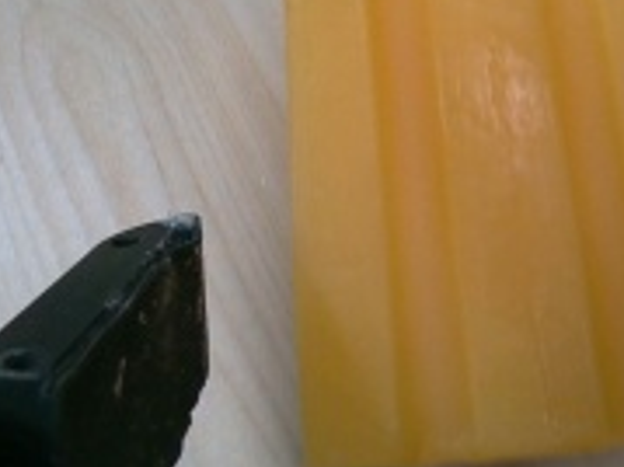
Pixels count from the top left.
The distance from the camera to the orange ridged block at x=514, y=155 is 4.9 in.
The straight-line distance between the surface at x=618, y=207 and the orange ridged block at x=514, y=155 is 0.8 in.
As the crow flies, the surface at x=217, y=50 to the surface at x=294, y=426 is 3.2 in.
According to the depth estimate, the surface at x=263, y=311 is 6.1 in from the camera.
